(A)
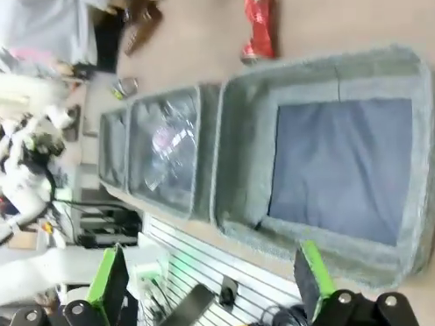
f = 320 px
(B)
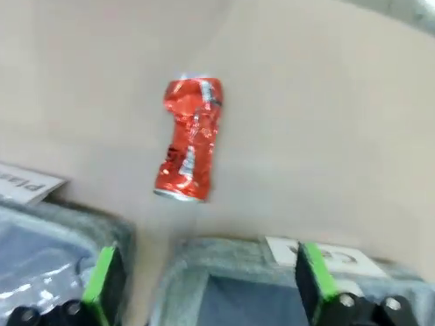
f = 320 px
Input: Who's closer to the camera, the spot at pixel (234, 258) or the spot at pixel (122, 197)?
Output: the spot at pixel (234, 258)
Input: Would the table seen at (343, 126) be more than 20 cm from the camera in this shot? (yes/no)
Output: yes
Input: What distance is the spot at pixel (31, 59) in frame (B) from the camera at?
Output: 34.1 cm
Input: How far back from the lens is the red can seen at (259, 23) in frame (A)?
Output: 46.0 cm
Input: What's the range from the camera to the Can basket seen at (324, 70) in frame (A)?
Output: 34.3 cm
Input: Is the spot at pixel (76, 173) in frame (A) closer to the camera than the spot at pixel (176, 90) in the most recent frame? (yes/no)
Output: no
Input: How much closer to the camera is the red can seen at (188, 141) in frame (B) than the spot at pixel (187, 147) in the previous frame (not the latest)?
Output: 32.9 cm
